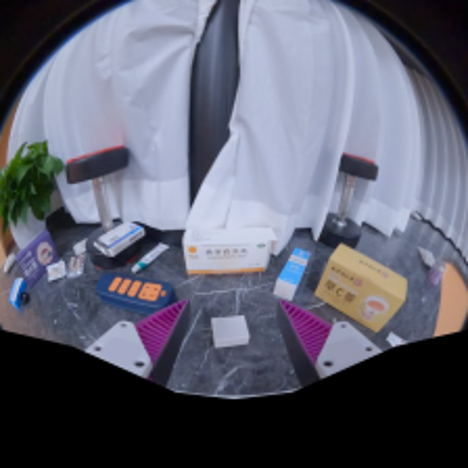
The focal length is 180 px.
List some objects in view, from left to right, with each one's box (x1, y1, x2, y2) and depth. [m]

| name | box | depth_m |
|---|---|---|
| small white box | [73, 238, 86, 255] | 0.409 |
| small white box | [94, 224, 144, 257] | 0.323 |
| small white box | [184, 228, 276, 274] | 0.357 |
| small white box | [211, 315, 249, 349] | 0.238 |
| blue white box | [274, 249, 311, 301] | 0.316 |
| yellow tea box | [315, 244, 407, 332] | 0.254 |

